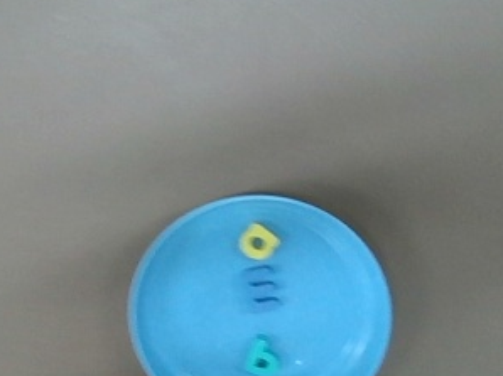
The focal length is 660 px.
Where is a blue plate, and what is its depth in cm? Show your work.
Pixel: (260, 299)
Endpoints: (129, 314), (390, 314)
Size in the image = 390 - 129 = 261 px
True size ≈ 19.7 cm
Depth = focal length × true size / size in the image = 660 × 19.7 / 261 = 49.8 cm
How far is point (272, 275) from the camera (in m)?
0.508
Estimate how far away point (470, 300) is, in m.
0.502
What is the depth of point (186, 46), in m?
0.481
